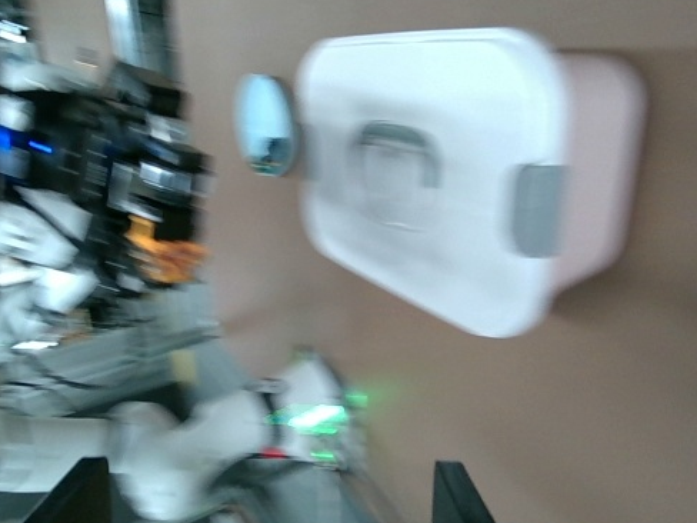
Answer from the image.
Where along the depth axis is the point at (424, 62), counting from the camera?
Looks like 44.7 cm.
How far off is the point at (676, 105) from whoever took this picture?
Roughly 44.6 cm from the viewpoint.
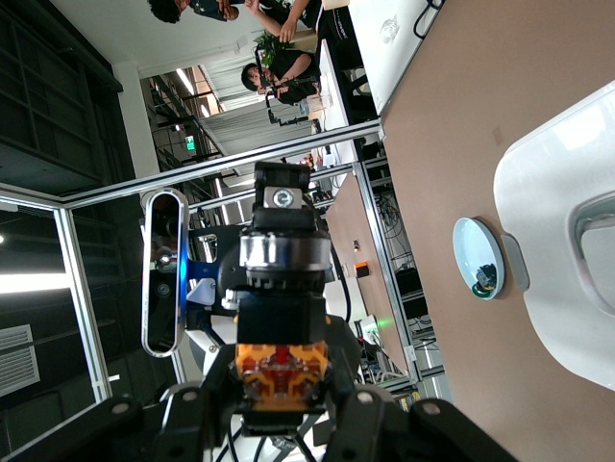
Where along the depth axis is the tray at (557, 242), counting from the camera?
Looks like 32.9 cm.
How far off is the blue plate at (478, 258) from whoever took this picture?
Roughly 81.1 cm from the viewpoint.
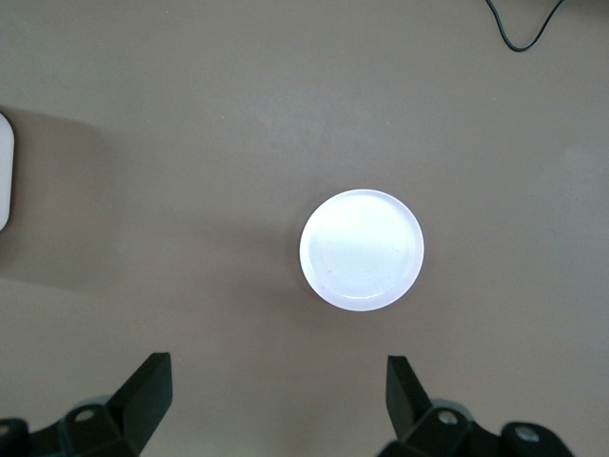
Where along the depth axis is the smooth round white plate at (362, 248), counting from the camera?
Looks like 55.9 cm.
How far off is the point at (166, 214) from whoever took this picture?
Roughly 55.6 cm from the viewpoint.
